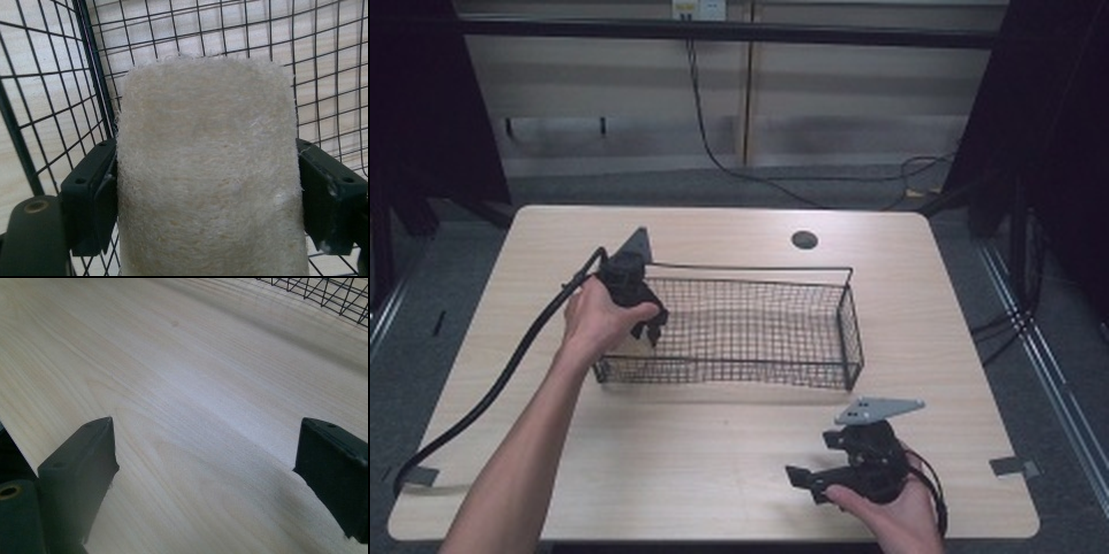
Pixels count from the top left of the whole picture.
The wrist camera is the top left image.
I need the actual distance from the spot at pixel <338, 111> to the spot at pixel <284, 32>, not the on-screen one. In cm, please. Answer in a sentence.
A straight line from the spot at pixel <338, 111> to the spot at pixel <284, 32> would be 6.0 cm long.
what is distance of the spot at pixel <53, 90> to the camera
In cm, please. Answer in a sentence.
In camera coordinates, the spot at pixel <53, 90> has a depth of 14.0 cm.
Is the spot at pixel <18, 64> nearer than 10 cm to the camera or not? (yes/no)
No
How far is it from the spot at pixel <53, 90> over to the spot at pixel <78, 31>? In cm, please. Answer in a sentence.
The spot at pixel <78, 31> lies at a distance from the spot at pixel <53, 90> of about 3.6 cm.
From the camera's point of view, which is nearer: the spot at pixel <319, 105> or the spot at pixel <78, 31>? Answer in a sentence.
From the camera's viewpoint, the closer of the spot at pixel <319, 105> and the spot at pixel <78, 31> is the spot at pixel <78, 31>.
